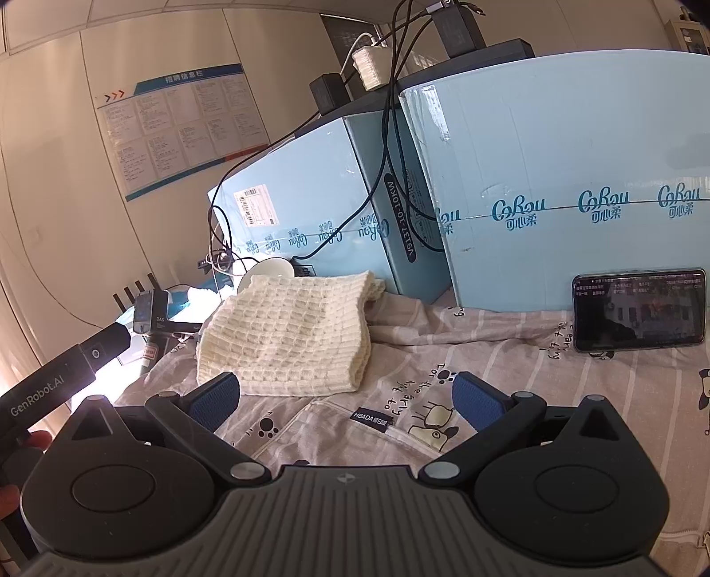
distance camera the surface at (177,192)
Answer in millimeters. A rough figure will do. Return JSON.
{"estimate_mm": 1855}
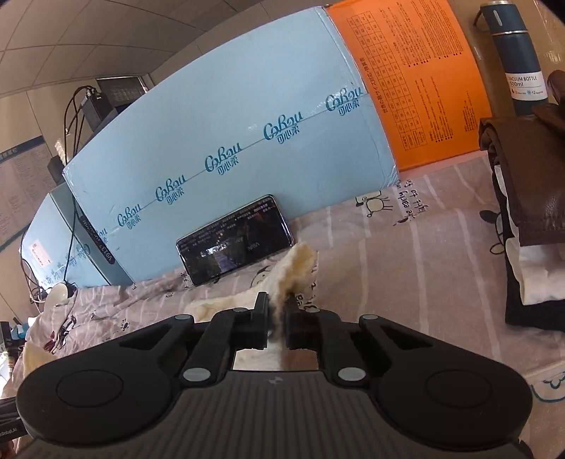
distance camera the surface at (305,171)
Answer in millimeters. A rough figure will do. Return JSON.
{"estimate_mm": 333}
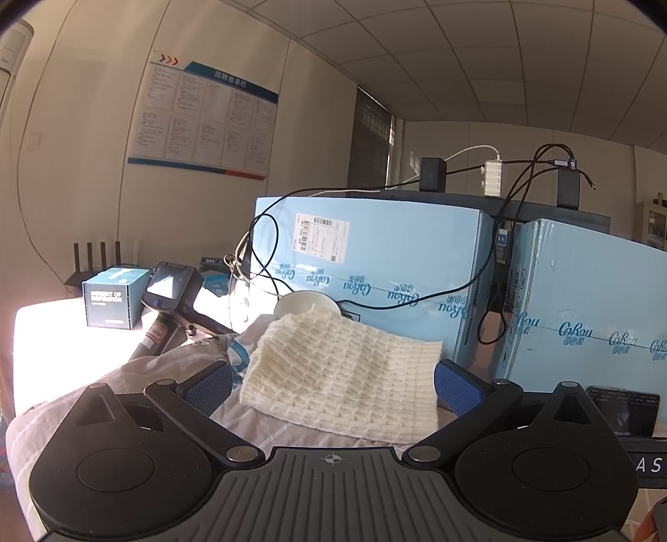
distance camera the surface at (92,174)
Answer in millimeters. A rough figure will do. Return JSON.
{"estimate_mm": 1253}
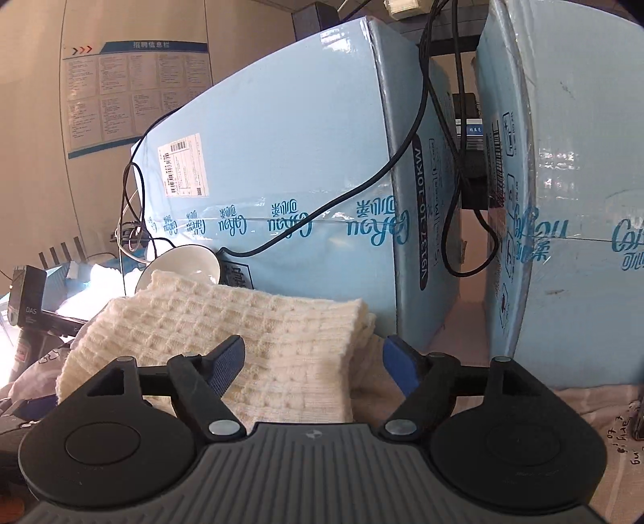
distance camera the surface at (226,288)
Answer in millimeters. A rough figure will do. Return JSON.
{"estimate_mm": 249}
